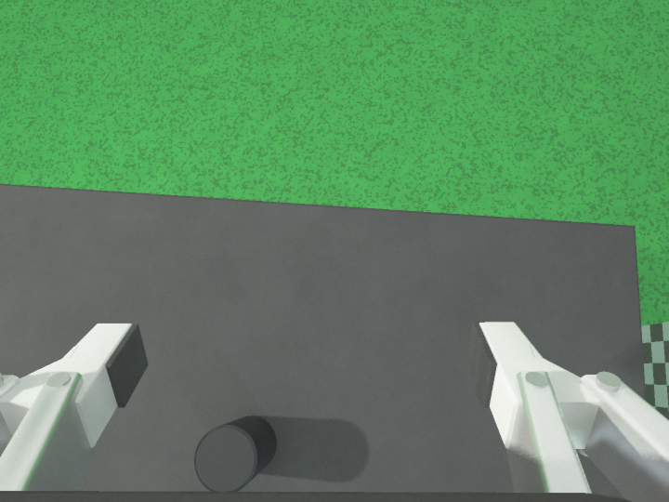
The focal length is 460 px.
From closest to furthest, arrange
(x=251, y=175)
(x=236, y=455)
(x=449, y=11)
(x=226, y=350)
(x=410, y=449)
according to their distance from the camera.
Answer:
(x=236, y=455) → (x=410, y=449) → (x=226, y=350) → (x=251, y=175) → (x=449, y=11)

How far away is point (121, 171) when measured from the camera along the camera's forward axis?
1.227 m

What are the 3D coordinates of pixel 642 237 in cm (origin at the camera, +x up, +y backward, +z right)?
(3.1, -108.2, 71.9)

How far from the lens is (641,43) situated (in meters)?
1.208

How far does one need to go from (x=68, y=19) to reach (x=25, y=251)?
4.500ft

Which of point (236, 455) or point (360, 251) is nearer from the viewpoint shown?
point (236, 455)

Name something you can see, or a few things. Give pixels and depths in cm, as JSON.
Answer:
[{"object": "cylinder", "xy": [234, 454], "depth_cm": 22.7}]

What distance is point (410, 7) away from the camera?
4.224 ft

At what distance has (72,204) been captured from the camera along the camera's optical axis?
325 mm

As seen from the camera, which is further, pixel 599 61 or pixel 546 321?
pixel 599 61

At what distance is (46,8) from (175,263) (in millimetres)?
1498

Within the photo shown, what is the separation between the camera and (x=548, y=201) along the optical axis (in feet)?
3.677

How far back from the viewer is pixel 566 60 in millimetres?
1211

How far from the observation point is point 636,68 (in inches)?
46.89

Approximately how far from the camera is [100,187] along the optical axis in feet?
4.000

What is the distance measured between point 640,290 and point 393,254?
1.004 metres

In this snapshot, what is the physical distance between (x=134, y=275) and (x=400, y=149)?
965 millimetres

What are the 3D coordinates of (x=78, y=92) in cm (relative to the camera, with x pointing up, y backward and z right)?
(44.4, -129.9, -71.7)
